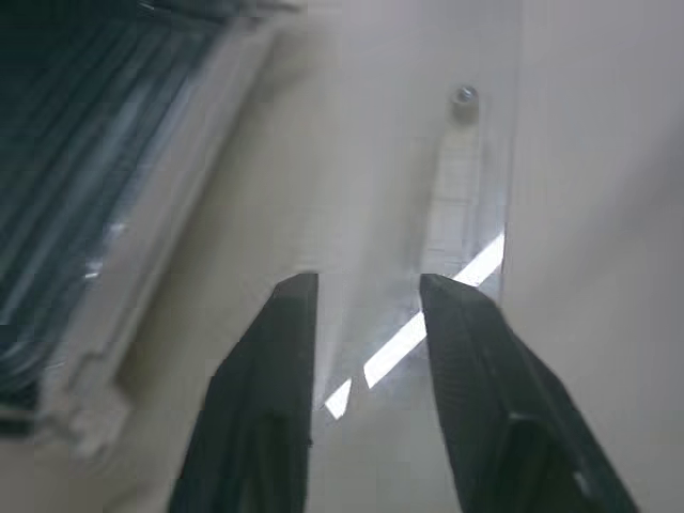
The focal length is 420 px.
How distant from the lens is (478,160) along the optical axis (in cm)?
19.2

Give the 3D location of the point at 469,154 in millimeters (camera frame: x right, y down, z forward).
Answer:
(59, -48, 195)

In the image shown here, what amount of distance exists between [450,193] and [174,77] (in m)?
0.159

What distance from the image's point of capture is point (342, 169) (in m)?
0.213

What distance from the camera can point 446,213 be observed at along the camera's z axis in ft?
0.604

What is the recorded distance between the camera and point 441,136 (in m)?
0.205

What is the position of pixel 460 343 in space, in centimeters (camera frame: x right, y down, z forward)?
(2.0, 1.4, 7.1)

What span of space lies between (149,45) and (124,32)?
0.074 feet

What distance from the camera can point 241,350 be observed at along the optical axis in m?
0.071

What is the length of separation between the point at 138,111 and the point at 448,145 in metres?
0.156

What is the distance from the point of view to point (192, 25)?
0.799 feet

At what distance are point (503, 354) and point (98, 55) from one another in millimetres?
276

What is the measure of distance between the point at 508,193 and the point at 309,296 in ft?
0.422

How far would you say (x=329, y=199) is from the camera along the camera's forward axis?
0.205 meters

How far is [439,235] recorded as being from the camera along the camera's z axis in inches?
7.07

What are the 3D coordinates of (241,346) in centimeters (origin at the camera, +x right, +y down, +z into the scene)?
(-1.7, 1.5, 7.2)

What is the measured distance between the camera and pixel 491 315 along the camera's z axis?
0.239 feet

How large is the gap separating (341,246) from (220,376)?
128mm
